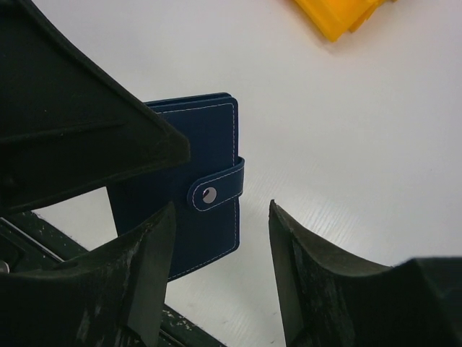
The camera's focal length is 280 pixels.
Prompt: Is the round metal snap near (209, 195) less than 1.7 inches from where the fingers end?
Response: yes

